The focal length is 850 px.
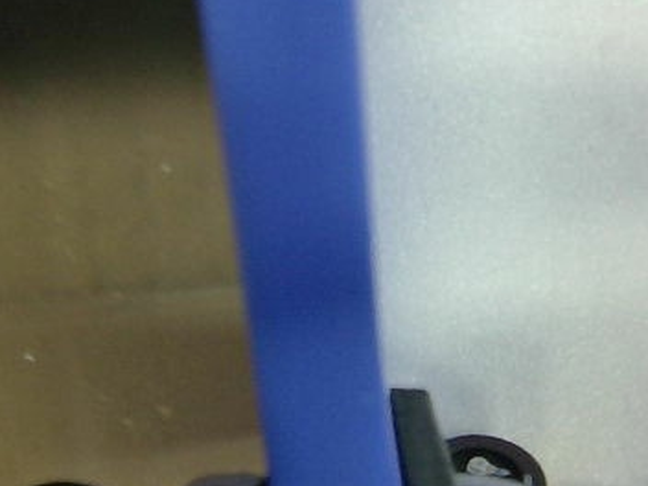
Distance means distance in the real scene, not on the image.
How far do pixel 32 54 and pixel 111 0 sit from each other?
0.099 feet

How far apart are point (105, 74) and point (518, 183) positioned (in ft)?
0.452

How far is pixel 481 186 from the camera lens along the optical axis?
0.282 m

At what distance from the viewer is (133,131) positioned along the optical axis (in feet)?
0.885

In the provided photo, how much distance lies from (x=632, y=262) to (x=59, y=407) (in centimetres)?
20.9

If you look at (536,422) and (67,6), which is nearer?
(67,6)

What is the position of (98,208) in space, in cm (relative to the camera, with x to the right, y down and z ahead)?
(-7.5, -1.1, 28.0)

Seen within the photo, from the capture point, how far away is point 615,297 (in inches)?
12.02

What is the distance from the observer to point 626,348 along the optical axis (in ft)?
1.034

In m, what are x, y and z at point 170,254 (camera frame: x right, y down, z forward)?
(-0.052, 0.004, 0.289)

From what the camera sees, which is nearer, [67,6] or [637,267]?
[67,6]

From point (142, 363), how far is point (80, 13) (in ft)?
0.411

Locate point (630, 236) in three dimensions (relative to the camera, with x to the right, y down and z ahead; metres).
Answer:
(0.104, -0.003, 0.295)

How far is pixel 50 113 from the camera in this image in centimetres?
26.5

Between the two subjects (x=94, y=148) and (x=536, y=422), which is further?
(x=536, y=422)

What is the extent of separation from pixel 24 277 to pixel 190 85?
0.088 metres

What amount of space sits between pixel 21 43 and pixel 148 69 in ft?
0.129

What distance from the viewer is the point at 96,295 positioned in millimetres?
293

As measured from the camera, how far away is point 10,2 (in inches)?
9.78

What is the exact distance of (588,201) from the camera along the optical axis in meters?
0.287

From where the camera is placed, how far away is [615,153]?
0.281 metres
